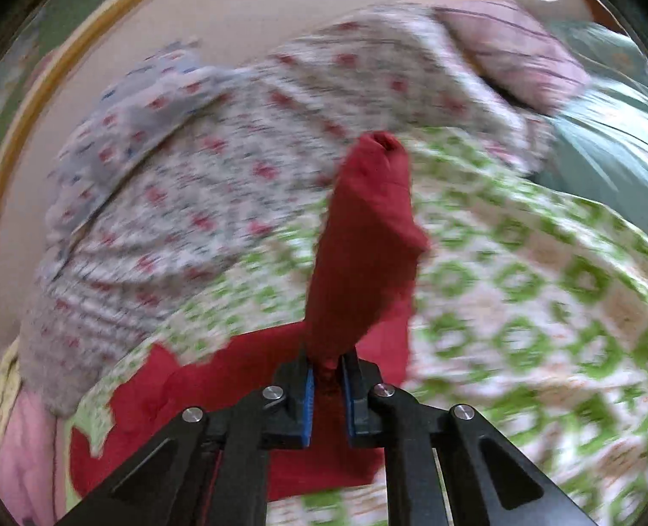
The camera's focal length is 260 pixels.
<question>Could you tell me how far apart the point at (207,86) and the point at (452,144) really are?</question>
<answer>0.400 m</answer>
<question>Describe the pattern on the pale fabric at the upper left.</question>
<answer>It has a floral print with small reddish-pink flowers on a pale greyish background.</answer>
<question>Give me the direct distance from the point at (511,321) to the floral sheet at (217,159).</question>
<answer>0.463 m</answer>
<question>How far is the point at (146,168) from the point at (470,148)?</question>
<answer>0.525 m</answer>
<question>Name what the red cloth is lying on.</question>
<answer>Green and white patterned fabric</answer>
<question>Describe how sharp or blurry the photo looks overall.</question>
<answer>The photo looks somewhat soft and slightly blurry overall.</answer>
